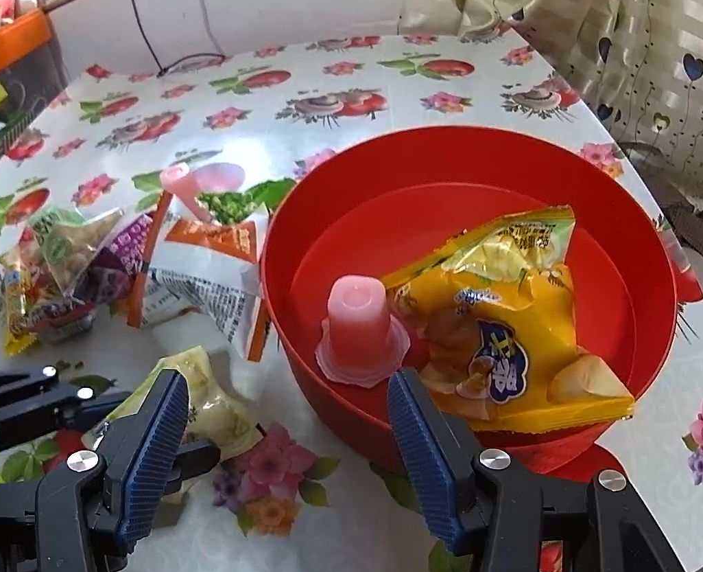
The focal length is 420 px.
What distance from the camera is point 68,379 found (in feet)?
0.725

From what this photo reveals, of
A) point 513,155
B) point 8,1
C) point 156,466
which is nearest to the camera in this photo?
point 156,466

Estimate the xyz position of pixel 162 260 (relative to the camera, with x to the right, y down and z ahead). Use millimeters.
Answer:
(-100, -13, 209)

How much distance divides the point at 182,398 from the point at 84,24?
0.881 meters

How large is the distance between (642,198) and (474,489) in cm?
30.6

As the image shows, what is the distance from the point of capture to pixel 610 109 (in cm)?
65.6

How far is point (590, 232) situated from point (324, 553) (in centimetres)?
24.6

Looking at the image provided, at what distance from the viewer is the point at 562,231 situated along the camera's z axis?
0.498ft

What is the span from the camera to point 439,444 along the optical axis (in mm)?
86

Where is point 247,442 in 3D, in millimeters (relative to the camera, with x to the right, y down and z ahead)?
(-47, 74, 185)

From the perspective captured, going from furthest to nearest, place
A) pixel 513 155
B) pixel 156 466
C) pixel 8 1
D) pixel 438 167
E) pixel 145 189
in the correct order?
pixel 8 1 → pixel 145 189 → pixel 438 167 → pixel 513 155 → pixel 156 466

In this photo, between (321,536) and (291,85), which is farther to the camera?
(291,85)

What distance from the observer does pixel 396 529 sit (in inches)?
6.38

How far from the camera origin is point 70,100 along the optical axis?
54.4 centimetres

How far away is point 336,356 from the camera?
0.655 ft

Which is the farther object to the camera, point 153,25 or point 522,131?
point 153,25

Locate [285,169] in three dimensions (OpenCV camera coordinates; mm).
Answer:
(-55, -100, 351)

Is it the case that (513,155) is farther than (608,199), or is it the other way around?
(513,155)

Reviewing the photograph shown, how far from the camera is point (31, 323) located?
215mm

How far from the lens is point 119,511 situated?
6.2 centimetres

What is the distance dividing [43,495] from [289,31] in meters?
0.766

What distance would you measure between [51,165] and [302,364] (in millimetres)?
498

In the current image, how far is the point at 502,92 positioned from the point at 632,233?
0.286 metres
